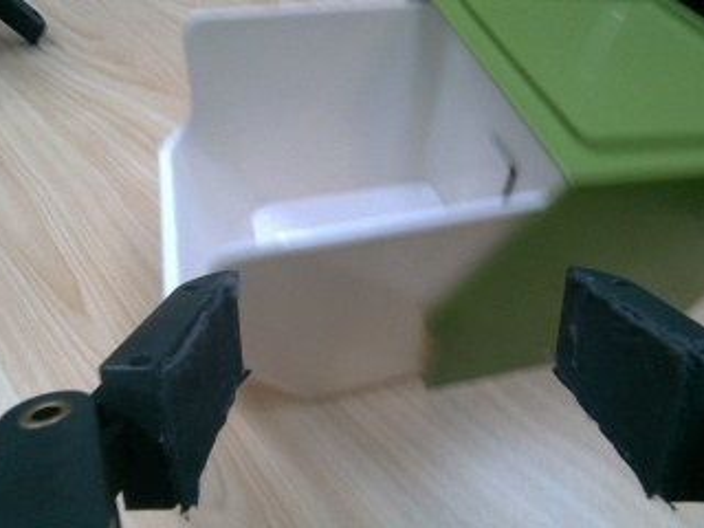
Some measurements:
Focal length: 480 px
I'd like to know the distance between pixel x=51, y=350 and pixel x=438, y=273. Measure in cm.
18.1 centimetres

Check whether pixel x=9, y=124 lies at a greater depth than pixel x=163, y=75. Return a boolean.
False

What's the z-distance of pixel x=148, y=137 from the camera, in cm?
32.2 centimetres

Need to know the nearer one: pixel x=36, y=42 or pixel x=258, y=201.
Pixel x=258, y=201

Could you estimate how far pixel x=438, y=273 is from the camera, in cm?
16.1 centimetres

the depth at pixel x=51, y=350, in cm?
22.0 centimetres

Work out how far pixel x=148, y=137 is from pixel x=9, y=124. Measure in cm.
9.1 centimetres

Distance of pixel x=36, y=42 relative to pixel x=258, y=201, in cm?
25.4 centimetres

